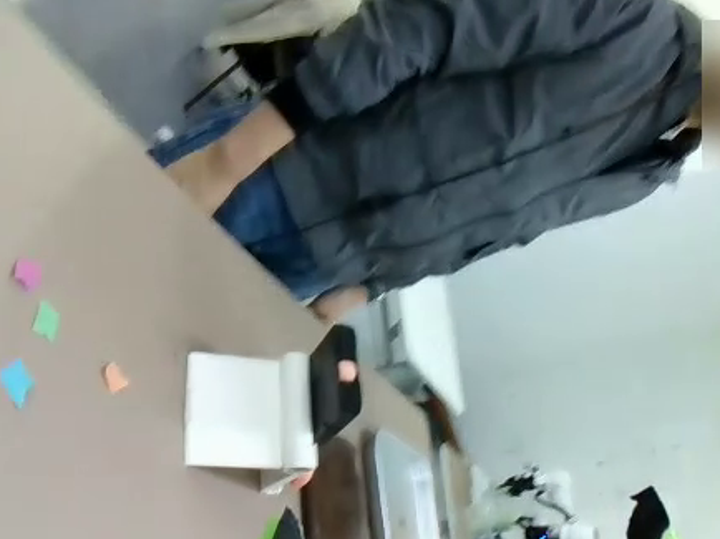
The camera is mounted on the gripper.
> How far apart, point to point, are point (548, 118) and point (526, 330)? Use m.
3.309 metres
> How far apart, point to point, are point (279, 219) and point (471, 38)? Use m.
0.365 metres
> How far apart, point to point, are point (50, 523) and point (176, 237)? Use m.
0.302 metres
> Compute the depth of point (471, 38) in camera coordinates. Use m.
0.690 metres
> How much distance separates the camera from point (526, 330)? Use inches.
152.3 inches
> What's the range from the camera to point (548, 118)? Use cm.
73.2 centimetres
